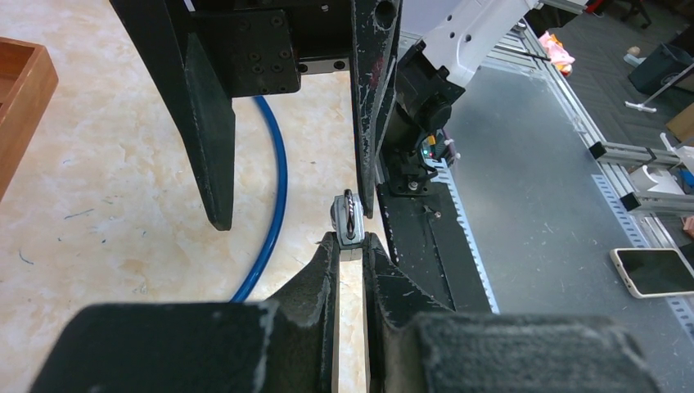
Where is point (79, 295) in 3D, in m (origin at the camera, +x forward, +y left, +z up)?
(0.308, 0.241, -0.087)

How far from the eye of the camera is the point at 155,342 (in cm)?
3.2

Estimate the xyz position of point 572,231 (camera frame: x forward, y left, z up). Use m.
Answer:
(0.577, -0.361, -0.057)

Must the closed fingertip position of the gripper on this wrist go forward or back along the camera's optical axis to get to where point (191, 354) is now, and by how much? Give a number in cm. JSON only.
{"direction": "back", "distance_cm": 11.6}

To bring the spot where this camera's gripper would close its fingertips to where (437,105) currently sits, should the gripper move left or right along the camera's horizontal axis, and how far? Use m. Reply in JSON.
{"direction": "right", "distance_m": 0.105}

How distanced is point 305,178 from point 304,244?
0.09 meters

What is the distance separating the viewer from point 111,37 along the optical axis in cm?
47.6

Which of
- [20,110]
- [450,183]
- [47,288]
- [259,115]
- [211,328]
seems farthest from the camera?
[450,183]

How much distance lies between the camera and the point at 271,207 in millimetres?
420

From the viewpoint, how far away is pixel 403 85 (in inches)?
17.49

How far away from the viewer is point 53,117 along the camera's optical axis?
0.39 metres

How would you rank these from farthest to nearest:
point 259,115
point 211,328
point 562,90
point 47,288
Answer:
point 562,90, point 259,115, point 47,288, point 211,328

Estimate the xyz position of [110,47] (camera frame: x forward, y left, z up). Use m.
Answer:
(0.466, 0.324, 0.199)

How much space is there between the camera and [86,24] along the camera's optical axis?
47.3 centimetres

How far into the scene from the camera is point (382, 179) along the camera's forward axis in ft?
1.65

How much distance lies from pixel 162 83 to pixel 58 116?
0.37 metres

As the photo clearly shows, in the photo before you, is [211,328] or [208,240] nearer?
[211,328]

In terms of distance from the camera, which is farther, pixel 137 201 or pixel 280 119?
pixel 280 119

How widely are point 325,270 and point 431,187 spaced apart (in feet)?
1.43

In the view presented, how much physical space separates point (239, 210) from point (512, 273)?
14.58 inches

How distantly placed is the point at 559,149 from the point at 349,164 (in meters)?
0.47

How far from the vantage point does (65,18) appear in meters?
0.47

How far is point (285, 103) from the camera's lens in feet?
1.70

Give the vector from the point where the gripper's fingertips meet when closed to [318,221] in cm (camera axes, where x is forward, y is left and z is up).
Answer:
(28.3, 4.1, -1.1)

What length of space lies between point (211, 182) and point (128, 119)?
0.35m

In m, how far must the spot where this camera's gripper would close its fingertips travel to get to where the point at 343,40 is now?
0.10

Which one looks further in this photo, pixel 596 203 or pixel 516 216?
pixel 596 203
